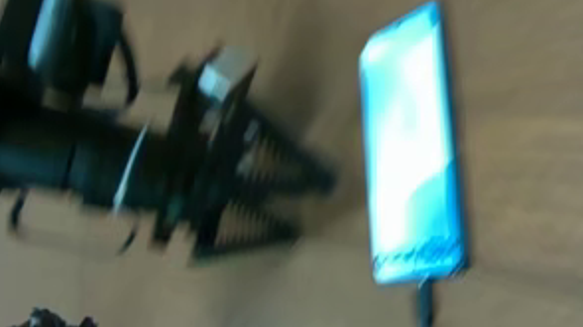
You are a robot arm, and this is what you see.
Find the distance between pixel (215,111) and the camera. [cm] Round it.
41 cm.
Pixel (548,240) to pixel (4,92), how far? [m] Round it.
0.32 m.
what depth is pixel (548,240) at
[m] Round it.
0.30 m.
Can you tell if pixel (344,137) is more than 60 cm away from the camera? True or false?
False.
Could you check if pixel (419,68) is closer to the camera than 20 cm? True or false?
False.
